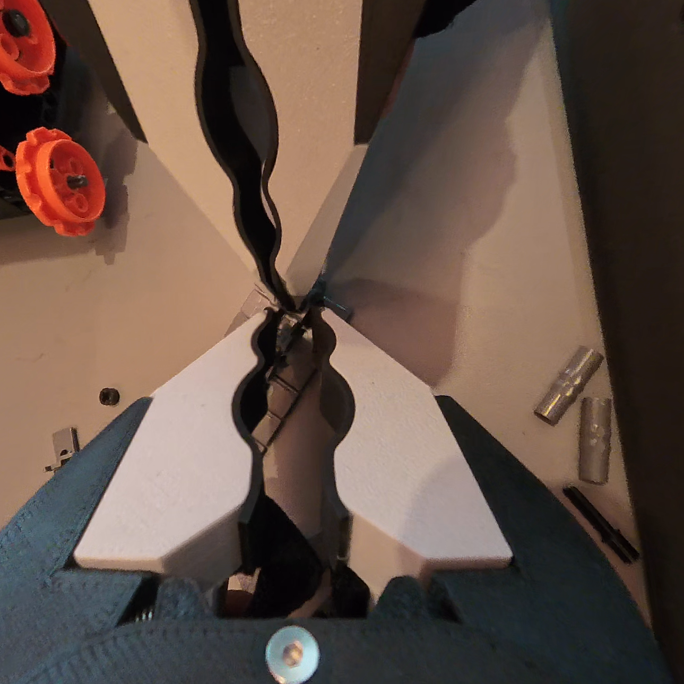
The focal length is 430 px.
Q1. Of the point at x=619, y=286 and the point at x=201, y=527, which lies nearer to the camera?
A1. the point at x=201, y=527

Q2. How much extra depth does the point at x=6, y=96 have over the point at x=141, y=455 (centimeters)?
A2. about 9 centimetres

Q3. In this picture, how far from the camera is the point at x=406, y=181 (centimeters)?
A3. about 16 centimetres

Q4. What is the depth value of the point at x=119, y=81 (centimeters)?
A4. about 10 centimetres

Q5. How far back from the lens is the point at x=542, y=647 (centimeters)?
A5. about 5 centimetres

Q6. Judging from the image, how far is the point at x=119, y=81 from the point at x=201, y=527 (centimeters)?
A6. about 10 centimetres

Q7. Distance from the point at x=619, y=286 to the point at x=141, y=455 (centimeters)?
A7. about 13 centimetres

